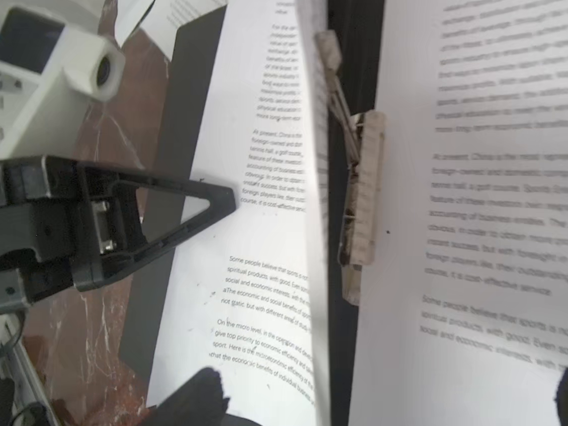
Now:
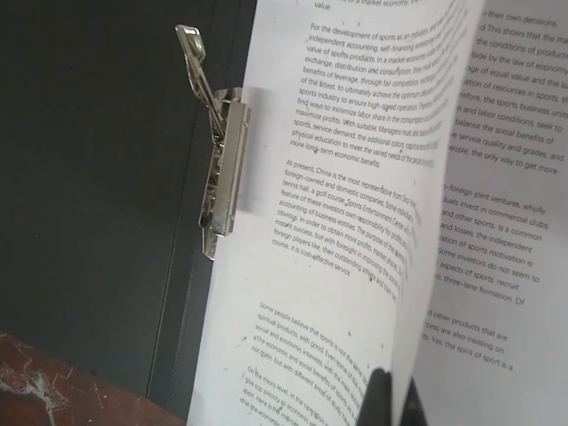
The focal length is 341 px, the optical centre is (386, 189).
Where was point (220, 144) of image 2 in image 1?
[356, 170]
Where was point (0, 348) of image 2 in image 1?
hidden
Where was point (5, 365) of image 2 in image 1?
out of view
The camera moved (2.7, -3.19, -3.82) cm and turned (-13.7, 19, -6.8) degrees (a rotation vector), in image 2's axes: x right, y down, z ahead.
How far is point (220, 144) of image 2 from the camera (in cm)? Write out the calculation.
In image 1: (356, 170)
Lens distortion: small
With the camera's turn undone = (356, 170) rotated by (13.7, -19, 6.8) degrees = (237, 68)
Shift in y = 68 - 144 = -76 px
Pixels from centre = 68 - 189 = -121 px
Depth = (focal length · move down - pixels from centre · move ahead) / shift = (341 · (-3.19) - (-121) · (-3.82)) / (-76) = (-1087.79 - 462.22) / (-76) = -1550.01 / (-76) = 20.4 cm
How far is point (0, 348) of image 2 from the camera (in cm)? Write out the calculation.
In image 1: hidden, so can't triangulate
Depth ≈ 26.4 cm
